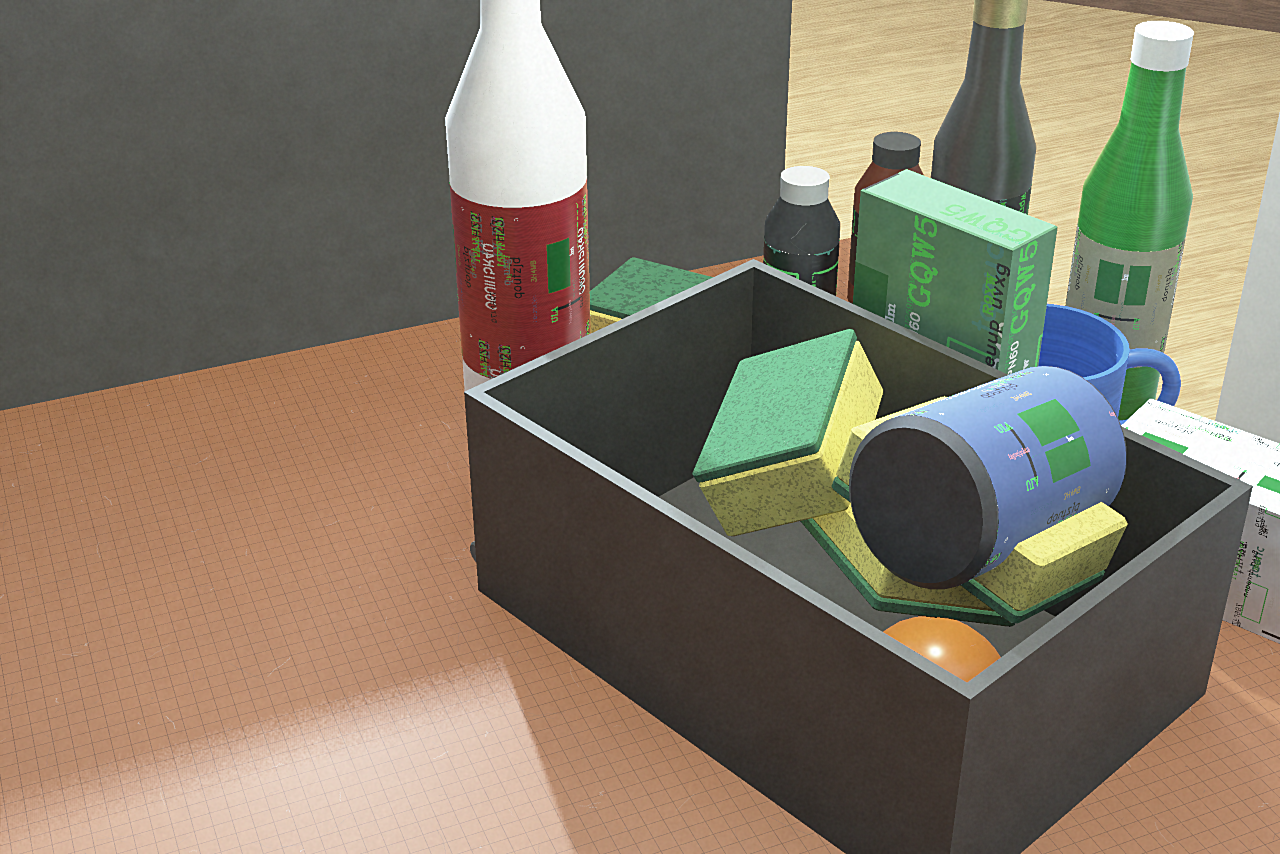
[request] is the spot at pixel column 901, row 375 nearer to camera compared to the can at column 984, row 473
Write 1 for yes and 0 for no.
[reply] 0
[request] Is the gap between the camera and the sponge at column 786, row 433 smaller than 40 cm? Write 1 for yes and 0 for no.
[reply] 0
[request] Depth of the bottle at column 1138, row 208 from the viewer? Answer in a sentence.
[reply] The camera is separated from the bottle at column 1138, row 208 by 93.0 cm.
